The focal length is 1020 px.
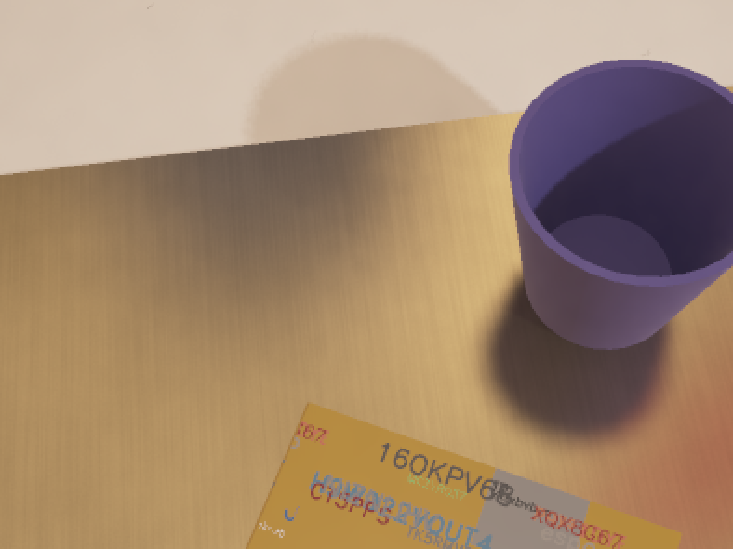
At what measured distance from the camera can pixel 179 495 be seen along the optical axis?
341 mm

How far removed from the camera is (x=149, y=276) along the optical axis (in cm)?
37.8

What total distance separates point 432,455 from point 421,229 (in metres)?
0.094

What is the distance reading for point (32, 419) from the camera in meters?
0.355

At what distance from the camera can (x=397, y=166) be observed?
39.5 centimetres

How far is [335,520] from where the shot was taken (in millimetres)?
317

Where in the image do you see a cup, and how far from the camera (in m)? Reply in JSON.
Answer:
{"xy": [635, 196], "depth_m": 0.364}

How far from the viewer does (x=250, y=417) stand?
352mm

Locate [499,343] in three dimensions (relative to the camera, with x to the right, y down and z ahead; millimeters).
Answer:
(47, 25, 360)

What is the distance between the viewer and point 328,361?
36.0 cm

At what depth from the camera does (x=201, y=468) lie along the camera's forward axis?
0.345 meters

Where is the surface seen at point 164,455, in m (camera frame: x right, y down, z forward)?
(-0.069, 0.062, 0.347)
